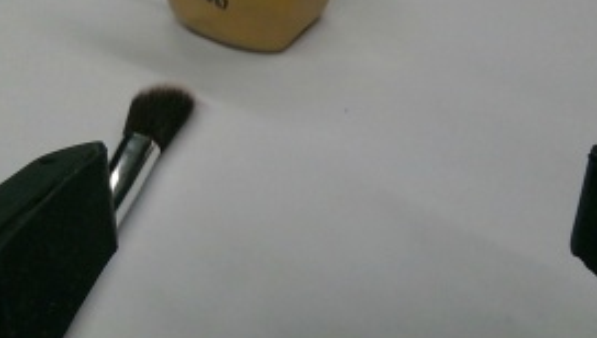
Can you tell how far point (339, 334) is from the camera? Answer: Approximately 14.2 cm.
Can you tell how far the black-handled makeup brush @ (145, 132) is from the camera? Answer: Approximately 18.3 cm.
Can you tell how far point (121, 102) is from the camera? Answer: Approximately 21.2 cm.
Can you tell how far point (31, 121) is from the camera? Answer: Approximately 20.5 cm.
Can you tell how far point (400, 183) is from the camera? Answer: Approximately 17.9 cm.
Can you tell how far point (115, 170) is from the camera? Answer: Approximately 17.2 cm.
